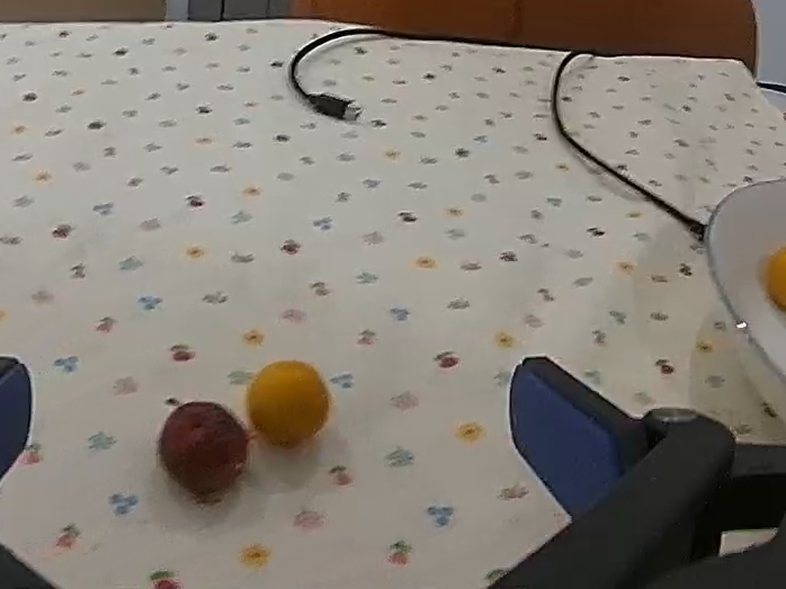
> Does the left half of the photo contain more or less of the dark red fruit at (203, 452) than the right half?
More.
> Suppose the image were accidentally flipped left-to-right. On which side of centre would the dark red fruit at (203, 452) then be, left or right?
Right.
